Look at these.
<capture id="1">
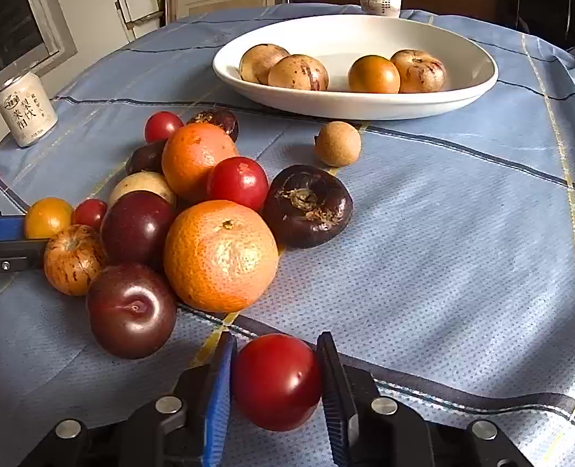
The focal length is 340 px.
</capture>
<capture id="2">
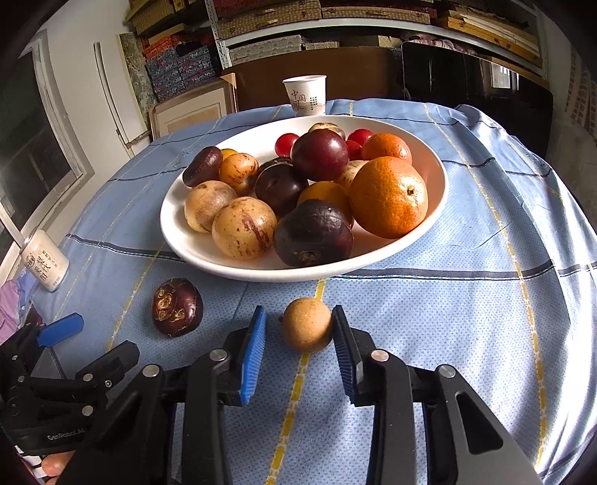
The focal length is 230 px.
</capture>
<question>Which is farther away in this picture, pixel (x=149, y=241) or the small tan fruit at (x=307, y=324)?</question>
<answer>pixel (x=149, y=241)</answer>
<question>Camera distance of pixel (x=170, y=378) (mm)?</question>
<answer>62 mm</answer>
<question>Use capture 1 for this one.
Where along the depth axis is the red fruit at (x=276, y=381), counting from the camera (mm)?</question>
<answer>95 mm</answer>
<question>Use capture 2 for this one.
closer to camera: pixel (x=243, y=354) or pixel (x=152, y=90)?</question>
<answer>pixel (x=243, y=354)</answer>
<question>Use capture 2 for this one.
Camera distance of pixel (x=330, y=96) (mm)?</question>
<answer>950 mm</answer>
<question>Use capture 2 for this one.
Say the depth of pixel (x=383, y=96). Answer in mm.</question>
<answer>881 mm</answer>
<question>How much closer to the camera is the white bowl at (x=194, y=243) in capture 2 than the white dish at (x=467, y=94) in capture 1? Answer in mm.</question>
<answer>31 mm</answer>
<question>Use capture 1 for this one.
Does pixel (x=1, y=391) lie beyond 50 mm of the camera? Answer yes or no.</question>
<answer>yes</answer>
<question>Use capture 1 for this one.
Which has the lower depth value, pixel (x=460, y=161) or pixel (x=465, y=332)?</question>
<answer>pixel (x=465, y=332)</answer>
